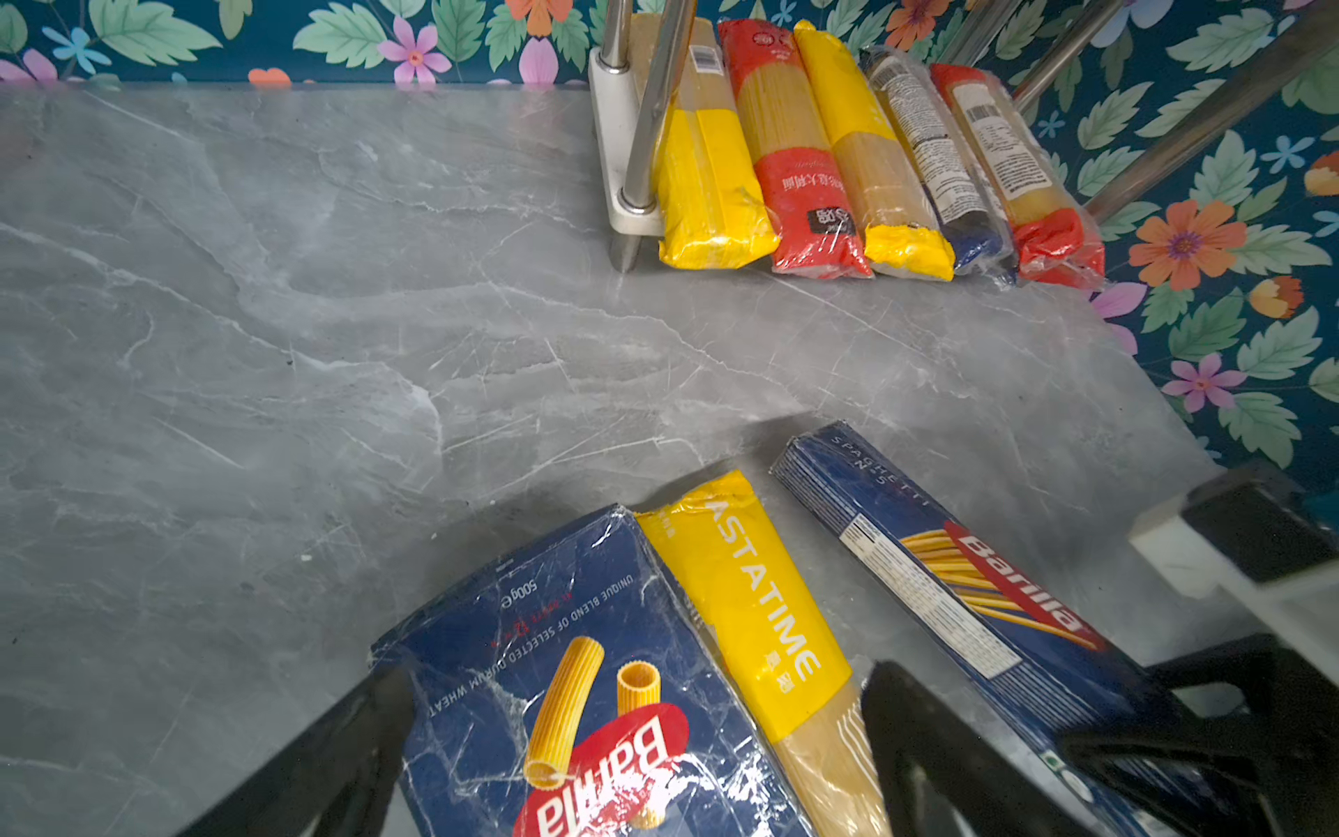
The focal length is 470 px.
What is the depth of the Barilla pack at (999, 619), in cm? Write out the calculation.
True size ≈ 5.9 cm
Opposite edges: (957, 662), (1036, 583)
Size in pixels = √((1036 − 957)² + (662 − 583)²) = 112 px
Distance = focal length × true size / size in pixels = 470 × 5.9 / 112 = 24.8 cm
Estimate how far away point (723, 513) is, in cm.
31.2
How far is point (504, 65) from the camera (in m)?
0.49
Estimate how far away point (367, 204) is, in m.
0.39
